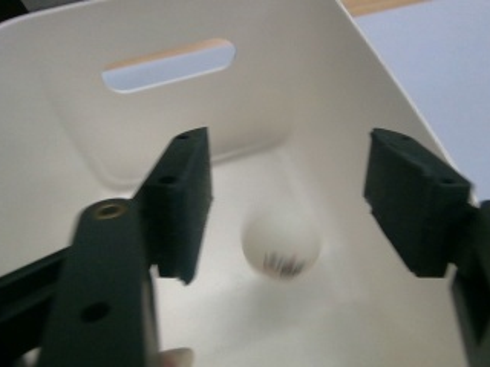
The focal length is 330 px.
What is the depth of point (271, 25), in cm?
20.0
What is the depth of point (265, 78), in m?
0.235
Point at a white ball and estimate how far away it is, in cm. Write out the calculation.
Position in the image: (282, 245)
Opposite edges: (242, 243), (320, 243)
Apparent span = 320 - 242 = 78 px
Real span ≈ 6.0 cm
Distance = focal length * real span / apparent span = 330 * 6.0 / 78 = 25.4 cm
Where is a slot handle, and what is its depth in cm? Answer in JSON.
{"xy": [169, 66], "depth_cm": 33.9}
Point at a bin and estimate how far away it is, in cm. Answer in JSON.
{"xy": [42, 138], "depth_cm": 19.5}
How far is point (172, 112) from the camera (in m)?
0.238
